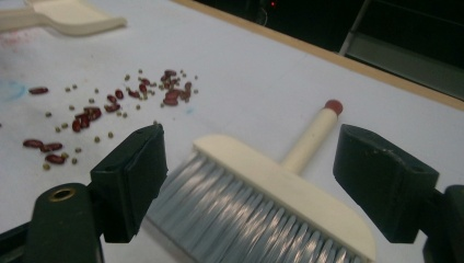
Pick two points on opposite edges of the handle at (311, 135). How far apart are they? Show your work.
Real size ≈ 2.2 cm
Endpoints: (305, 130), (321, 142)
Size in pixels = √((321 - 305)² + (142 - 130)²) = 20 px
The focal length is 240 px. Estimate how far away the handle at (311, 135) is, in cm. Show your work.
Depth = focal length · real size / size in pixels = 240 · 2.2 / 20 = 26.4 cm
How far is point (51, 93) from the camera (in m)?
0.269
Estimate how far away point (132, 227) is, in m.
0.069
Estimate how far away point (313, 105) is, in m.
0.322
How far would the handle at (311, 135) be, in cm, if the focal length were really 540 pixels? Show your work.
Depth = focal length · real size / size in pixels = 540 · 2.2 / 20 = 59.4 cm
